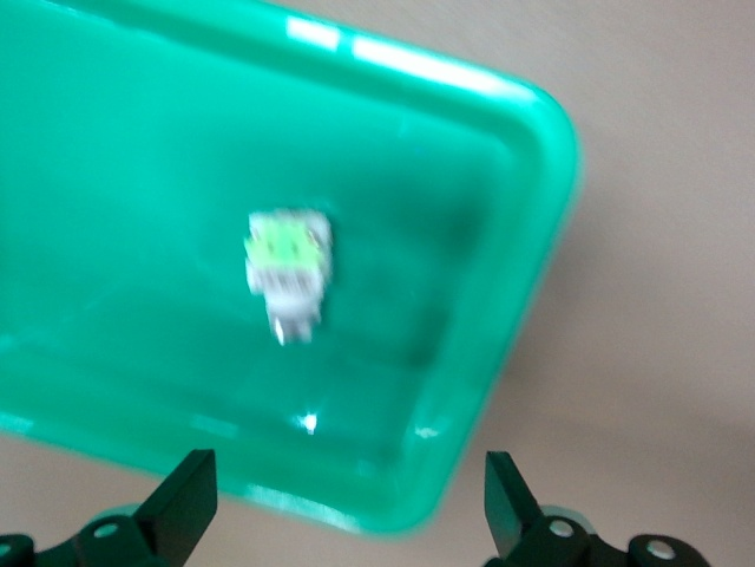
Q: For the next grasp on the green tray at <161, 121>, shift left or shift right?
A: Left.
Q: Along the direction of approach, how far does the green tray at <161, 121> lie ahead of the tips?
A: 82 mm.
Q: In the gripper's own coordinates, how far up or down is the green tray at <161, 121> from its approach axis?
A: Up 142 mm.
